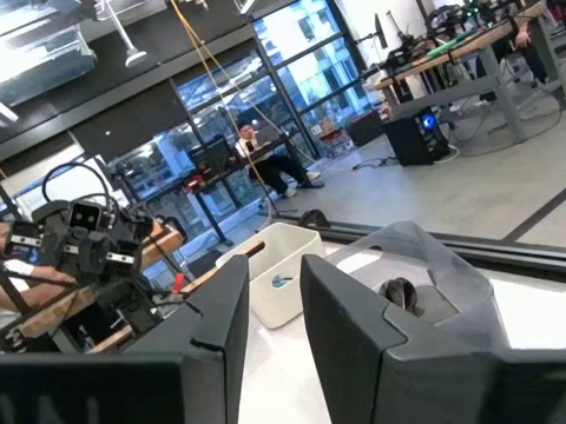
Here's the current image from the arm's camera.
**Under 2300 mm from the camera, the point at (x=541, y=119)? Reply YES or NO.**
NO

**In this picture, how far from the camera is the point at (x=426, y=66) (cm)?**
approx. 308.9 cm

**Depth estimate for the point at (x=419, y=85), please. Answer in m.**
approx. 3.668 m

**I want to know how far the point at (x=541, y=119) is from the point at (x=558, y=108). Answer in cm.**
approx. 18.9 cm

